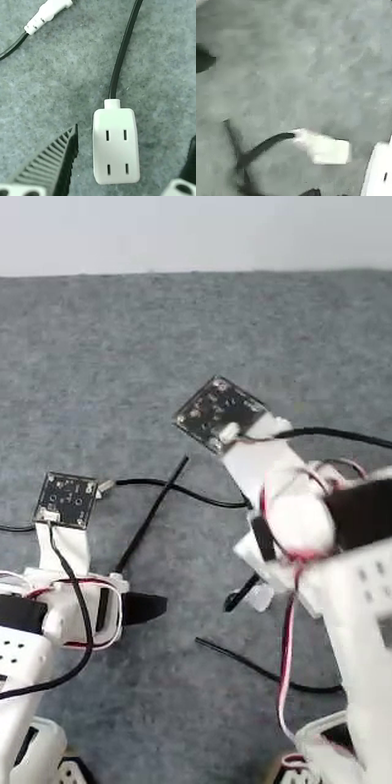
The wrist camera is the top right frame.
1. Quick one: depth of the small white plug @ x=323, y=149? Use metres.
around 0.256 metres
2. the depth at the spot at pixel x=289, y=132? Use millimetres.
around 255 millimetres
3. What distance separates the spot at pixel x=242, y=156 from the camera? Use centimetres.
around 25.7 centimetres
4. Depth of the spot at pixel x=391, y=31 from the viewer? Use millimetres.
around 249 millimetres
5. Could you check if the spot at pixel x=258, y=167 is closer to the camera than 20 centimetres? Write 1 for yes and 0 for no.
0
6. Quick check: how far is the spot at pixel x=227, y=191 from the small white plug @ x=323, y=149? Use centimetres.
around 6.7 centimetres
